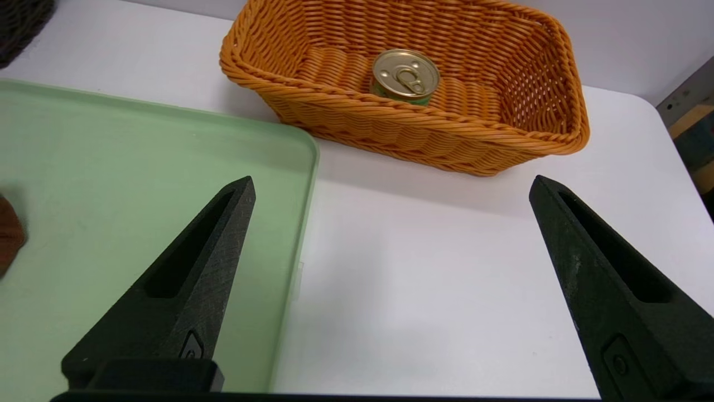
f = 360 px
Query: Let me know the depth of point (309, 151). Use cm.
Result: 34.1
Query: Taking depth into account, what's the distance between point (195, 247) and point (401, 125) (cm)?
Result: 23.0
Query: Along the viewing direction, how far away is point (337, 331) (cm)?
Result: 26.1
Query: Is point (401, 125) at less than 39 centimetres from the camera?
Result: yes
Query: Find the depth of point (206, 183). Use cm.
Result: 31.0
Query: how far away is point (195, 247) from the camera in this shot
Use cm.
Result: 8.8
